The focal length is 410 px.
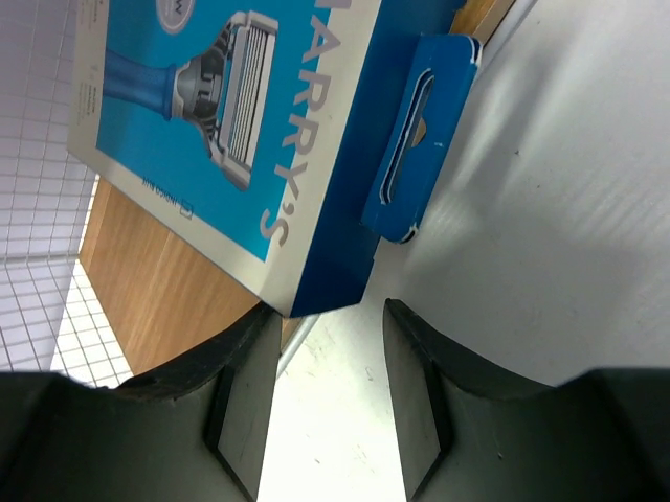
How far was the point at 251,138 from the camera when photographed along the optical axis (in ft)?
0.401

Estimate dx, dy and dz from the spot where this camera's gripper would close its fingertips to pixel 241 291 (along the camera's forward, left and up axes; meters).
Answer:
(0.039, 0.039, 0.000)

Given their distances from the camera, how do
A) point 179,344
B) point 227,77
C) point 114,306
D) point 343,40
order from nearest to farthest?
point 343,40 < point 227,77 < point 179,344 < point 114,306

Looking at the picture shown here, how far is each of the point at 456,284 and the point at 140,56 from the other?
5.95 inches

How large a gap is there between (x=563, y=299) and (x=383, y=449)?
0.088 m

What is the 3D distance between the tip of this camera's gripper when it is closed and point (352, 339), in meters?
0.025

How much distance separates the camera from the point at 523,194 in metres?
0.119

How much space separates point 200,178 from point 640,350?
13.8 centimetres

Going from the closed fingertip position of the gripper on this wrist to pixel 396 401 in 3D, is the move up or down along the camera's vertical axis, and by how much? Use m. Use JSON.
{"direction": "down", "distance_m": 0.024}

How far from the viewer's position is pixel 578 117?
109 millimetres

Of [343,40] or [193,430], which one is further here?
[343,40]

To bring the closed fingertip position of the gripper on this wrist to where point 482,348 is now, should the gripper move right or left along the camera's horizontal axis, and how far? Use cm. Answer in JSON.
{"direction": "right", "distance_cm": 5.0}

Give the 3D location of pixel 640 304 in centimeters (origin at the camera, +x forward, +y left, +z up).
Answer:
(10.3, -7.8, -1.4)

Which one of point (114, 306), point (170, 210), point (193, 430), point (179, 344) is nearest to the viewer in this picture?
point (193, 430)

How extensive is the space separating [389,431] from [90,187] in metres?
0.259

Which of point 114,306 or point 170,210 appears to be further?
point 114,306

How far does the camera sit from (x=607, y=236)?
10.6 centimetres

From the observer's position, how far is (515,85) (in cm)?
11.8

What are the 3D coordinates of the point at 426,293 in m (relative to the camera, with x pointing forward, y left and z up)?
(0.142, -0.032, -0.015)

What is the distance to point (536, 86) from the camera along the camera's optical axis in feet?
0.377

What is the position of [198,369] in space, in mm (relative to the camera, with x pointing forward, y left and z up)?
(82, 27, -24)

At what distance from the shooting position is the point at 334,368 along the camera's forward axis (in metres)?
0.171

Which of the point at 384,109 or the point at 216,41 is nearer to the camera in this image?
the point at 384,109

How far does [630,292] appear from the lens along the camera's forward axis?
0.104 metres

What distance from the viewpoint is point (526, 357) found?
12.2 centimetres

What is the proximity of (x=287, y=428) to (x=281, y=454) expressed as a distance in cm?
1.5
